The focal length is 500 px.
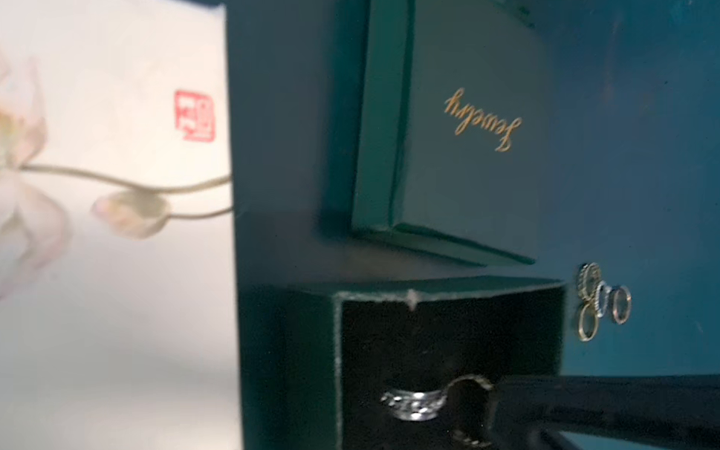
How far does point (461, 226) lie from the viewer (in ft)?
0.570

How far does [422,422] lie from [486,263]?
0.068m

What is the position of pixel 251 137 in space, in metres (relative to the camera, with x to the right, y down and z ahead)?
(-0.032, -0.023, 0.143)

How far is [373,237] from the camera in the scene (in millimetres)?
171

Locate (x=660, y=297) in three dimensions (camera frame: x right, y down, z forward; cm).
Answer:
(18.9, 4.6, 34.7)

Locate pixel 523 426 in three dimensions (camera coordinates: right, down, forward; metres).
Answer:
(0.046, 0.055, 0.146)

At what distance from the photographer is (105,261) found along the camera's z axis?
8.2 cm

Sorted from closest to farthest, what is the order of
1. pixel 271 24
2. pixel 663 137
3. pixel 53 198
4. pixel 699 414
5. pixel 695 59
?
pixel 53 198
pixel 699 414
pixel 271 24
pixel 663 137
pixel 695 59

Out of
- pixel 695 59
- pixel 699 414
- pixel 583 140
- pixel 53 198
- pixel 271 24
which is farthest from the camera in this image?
pixel 695 59

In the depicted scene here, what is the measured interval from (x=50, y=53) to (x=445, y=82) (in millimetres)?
118

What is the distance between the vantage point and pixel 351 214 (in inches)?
6.61

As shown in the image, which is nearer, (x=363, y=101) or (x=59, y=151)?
(x=59, y=151)

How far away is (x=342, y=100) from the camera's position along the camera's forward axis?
16.8cm

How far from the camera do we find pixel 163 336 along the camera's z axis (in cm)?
8.7

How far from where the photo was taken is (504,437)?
0.148 metres

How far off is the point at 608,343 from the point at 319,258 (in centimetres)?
21.0

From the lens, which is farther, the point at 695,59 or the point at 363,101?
the point at 695,59

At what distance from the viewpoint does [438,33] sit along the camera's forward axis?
0.167 m

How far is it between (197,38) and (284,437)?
10.6cm

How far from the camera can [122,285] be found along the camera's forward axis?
0.083 m

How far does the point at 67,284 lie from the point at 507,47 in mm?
166

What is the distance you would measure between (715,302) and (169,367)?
45.2 cm

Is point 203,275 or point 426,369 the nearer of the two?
point 203,275
